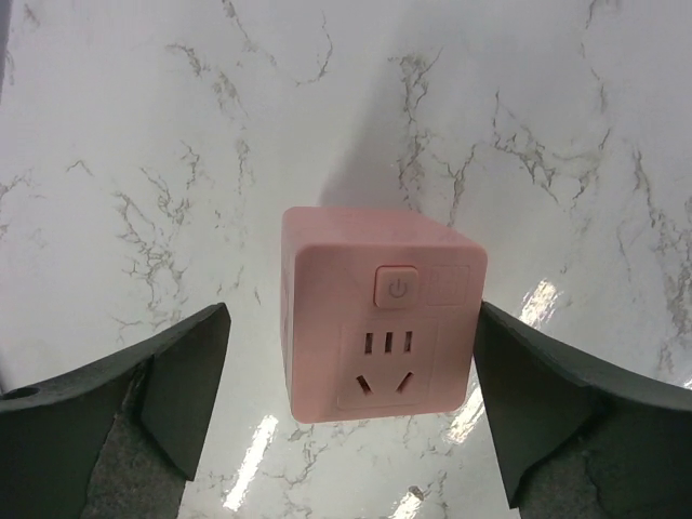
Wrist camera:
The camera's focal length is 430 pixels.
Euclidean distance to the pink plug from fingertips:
3.3 cm
